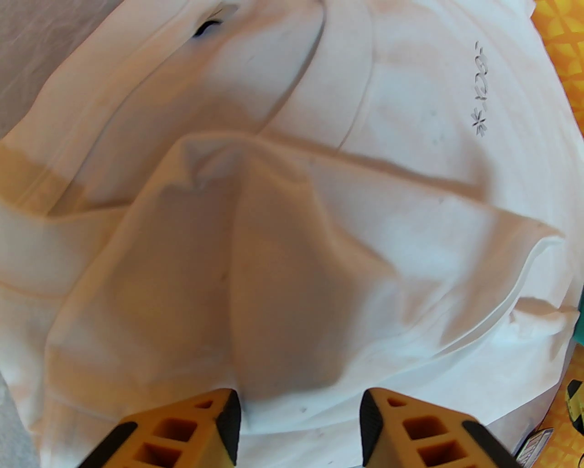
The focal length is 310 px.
Question: At what distance from the camera does the small tag seen at <224, 10> appear, in centimetres? Roughly is fine. Don't use digits.
Answer: Eight centimetres.

Question: Relative to where the hand is now, is the small tag seen at <224, 10> left or right?
Answer: Left.

Question: Where along the depth axis is the cloth seen at <400, 189>, counting from the camera, in centimetres? Roughly is fine. Don't use digits.
Answer: Twelve centimetres.

Question: How far must I translate sideways so my jaws align with the cloth seen at <400, 189>, in centimetres? Roughly is fine. Don't use digits.
Answer: Right: five centimetres.

